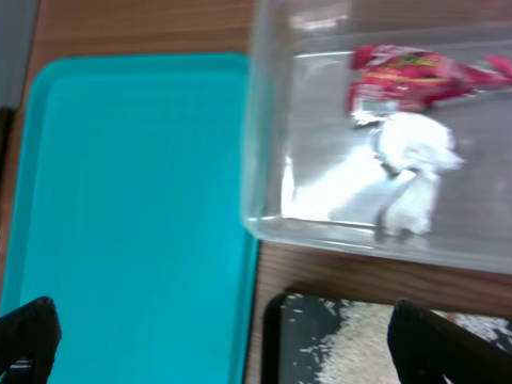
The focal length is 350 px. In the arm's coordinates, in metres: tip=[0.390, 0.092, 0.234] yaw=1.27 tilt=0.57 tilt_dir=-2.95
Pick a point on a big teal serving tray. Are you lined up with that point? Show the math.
Big teal serving tray: pixel (133, 245)
Spot straight below the gripper: (297, 245)
Error right in the picture ≈ -0.175 m
Error up in the picture ≈ -0.006 m
Picture right, in the arm's axes = (cos(yaw), sin(yaw)) = (cos(1.27), sin(1.27)) = (0.296, 0.955)
Picture up, in the arm's axes = (-sin(yaw), cos(yaw)) = (-0.955, 0.296)
Move = error right · picture right + error up · picture up = -0.175 · (0.296, 0.955) + (-0.006) · (-0.955, 0.296) = (-0.046, -0.169) m
Goal = tip + move = (0.390, 0.092) + (-0.046, -0.169) = (0.344, -0.077) m
Distance to move = √((-0.046)² + (-0.169)²) = 0.175 m
Lined up (within 0.02 m)? 0.175 ≥ 0.02, so no
